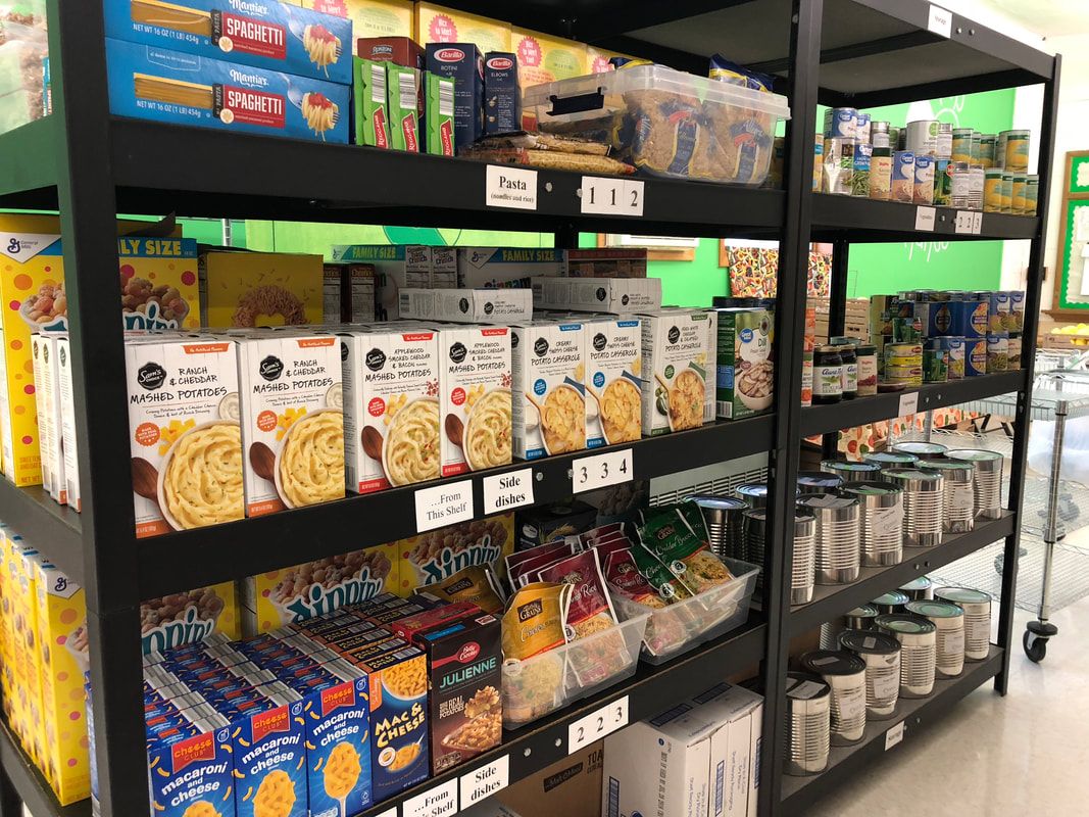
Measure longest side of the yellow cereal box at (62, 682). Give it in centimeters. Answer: 28 cm, roughly.
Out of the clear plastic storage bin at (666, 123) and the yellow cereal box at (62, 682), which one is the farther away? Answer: The clear plastic storage bin is farther.
